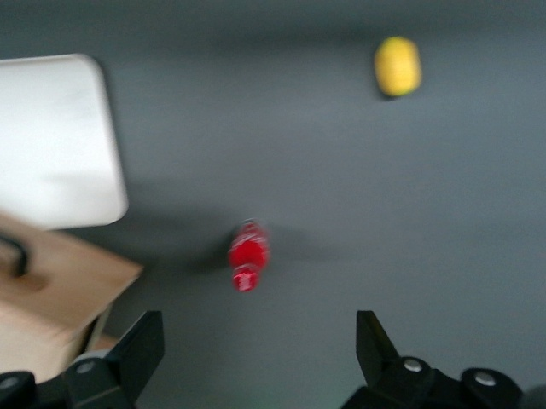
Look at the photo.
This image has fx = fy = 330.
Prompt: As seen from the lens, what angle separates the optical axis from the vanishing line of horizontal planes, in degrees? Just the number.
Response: 77

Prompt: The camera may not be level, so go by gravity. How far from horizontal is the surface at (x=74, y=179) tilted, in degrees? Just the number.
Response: 0

